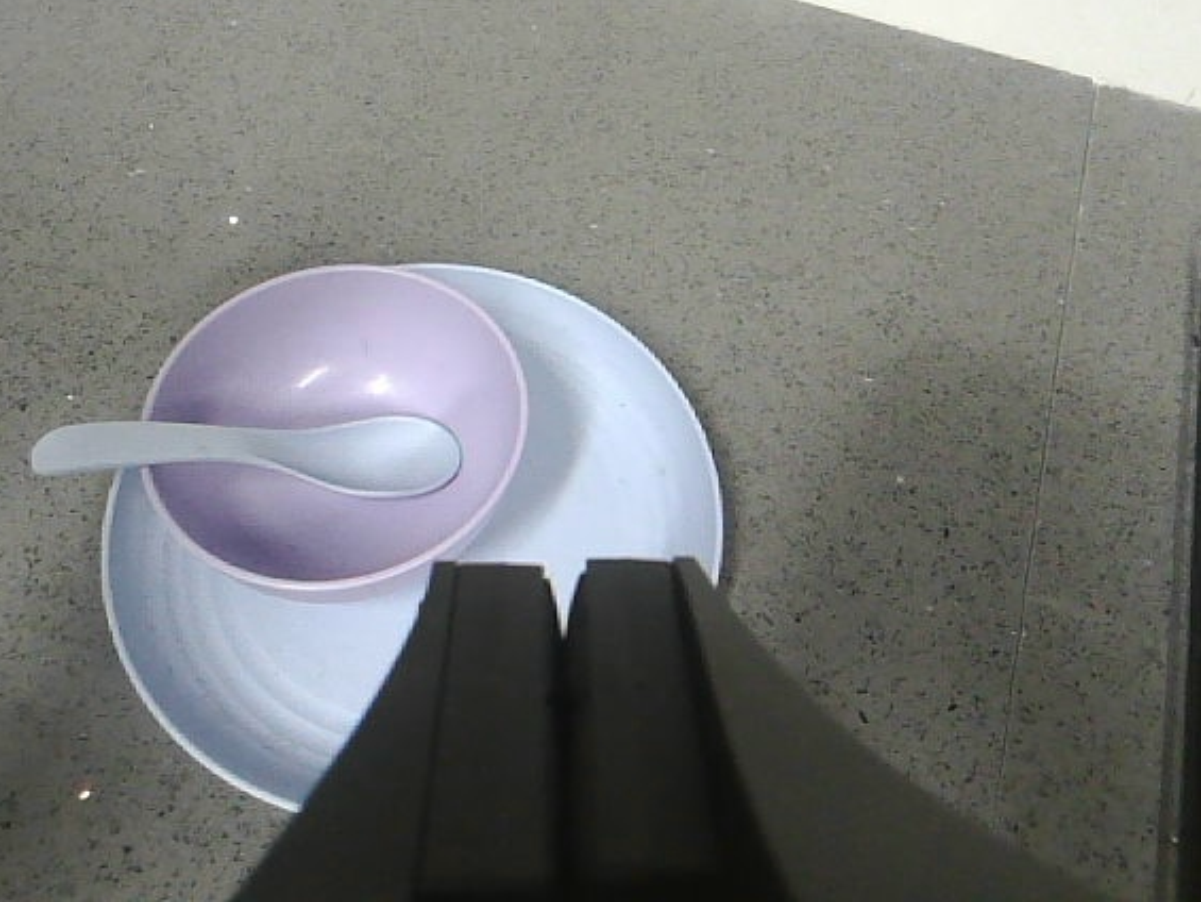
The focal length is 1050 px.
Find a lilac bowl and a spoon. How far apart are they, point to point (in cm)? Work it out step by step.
Lilac bowl: at (315, 347), depth ≈ 41.0 cm
Spoon: at (381, 456), depth ≈ 40.2 cm
Difference across the image ≈ 5.0 cm
Depth difference = 41.0 - 40.2 = 0.8 cm
Distance = √(difference across the image² + depth difference²) = √(5.0² + 0.8²) = 5.1 cm
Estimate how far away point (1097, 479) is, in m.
0.433
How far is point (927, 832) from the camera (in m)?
0.067
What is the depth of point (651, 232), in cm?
49.9
